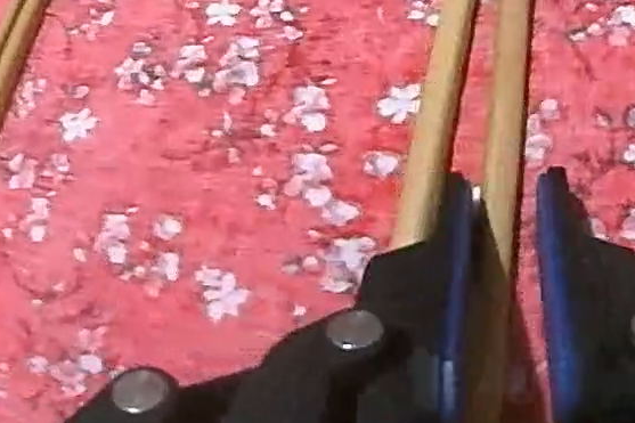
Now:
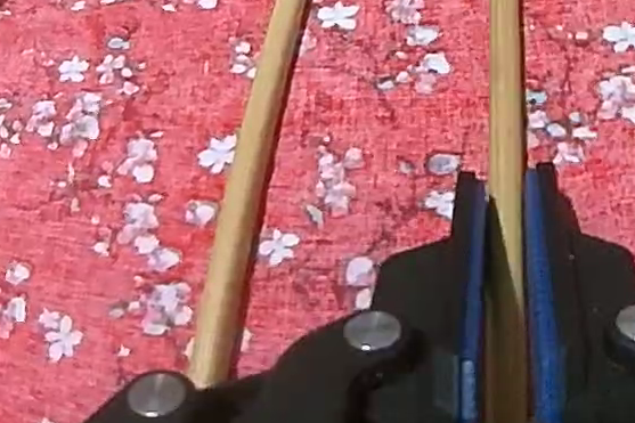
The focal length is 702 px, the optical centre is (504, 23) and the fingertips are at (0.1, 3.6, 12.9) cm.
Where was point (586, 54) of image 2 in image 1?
out of view
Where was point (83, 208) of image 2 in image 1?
[244, 158]
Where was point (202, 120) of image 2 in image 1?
[379, 67]
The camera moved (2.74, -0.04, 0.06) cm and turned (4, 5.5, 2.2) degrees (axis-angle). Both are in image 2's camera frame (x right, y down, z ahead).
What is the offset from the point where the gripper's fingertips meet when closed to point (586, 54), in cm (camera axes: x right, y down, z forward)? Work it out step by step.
In image 1: out of view, so can't triangulate
Depth by eye ≈ 15.1 cm
Right of the camera = (x - centre x) * depth / focal length = (586 - 504) * 15.1 / 702 = 1.8 cm
Down from the camera = (y - centre y) * depth / focal length = (54 - 23) * 15.1 / 702 = 0.7 cm
From the fingertips = (right, down, depth) - fingertips = (1.8, 0.7, 15.1) - (0.1, 3.6, 12.9) = (1.7, -2.9, 2.2) cm
Is that point where the fingertips would close? no
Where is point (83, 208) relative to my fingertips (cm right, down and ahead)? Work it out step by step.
In image 1: (244, 158)
Lens distortion: too large to triangulate
Depth by eye ≈ 13.7 cm
Right of the camera ≈ -9.7 cm
Down from the camera ≈ 4.3 cm
From the fingertips = (right, down, depth) - fingertips = (-9.7, 4.3, 13.7) - (0.1, 3.6, 12.9) = (-9.8, 0.7, 0.8) cm
Is that point where the fingertips would close? no
